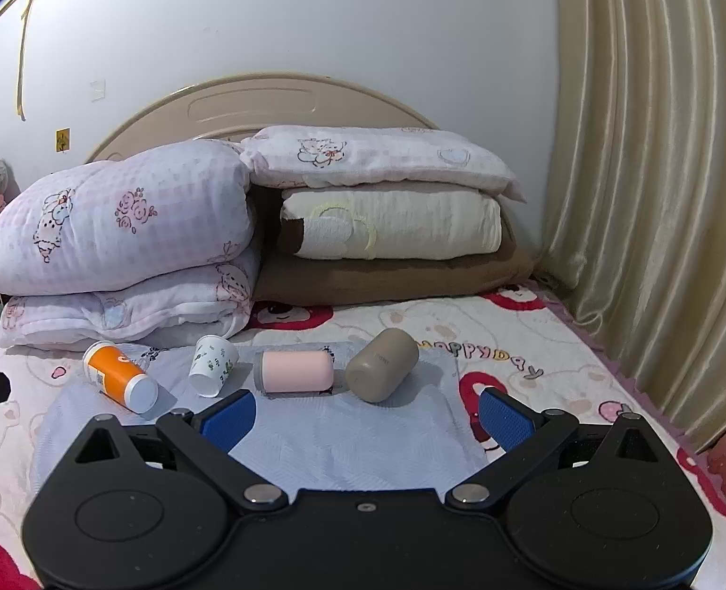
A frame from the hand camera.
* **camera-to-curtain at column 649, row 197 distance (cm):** 76.2
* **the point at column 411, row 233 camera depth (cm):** 69.3
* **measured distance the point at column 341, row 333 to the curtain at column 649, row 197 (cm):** 97.4
